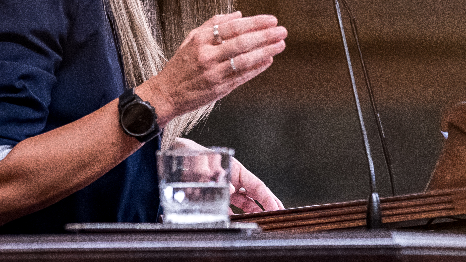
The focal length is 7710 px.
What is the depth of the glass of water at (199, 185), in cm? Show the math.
Edge pixels: (158, 185), (230, 185)
Real size ≈ 7.5 cm
Apparent size = 230 − 158 = 72 px
Depth = focal length × real size / apparent size = 7710 × 7.5 / 72 = 803.1 cm
